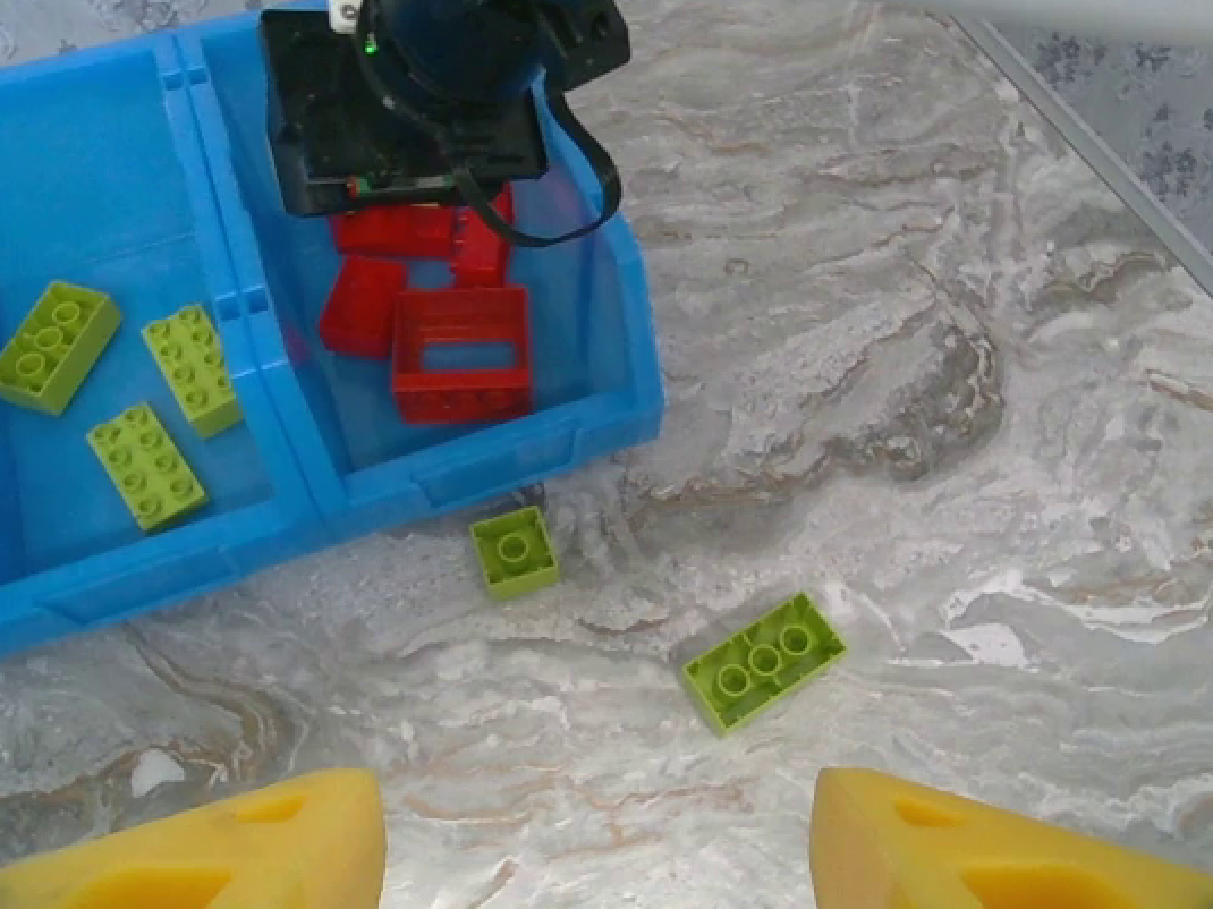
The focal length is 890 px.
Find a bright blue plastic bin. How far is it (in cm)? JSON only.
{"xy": [107, 171], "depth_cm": 44.1}
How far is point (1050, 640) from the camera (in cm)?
39.4
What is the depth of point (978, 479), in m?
0.43
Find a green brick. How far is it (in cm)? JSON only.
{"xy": [148, 470], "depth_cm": 41.4}
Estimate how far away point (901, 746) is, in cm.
37.3
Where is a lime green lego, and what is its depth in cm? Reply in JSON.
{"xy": [41, 368], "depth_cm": 42.7}
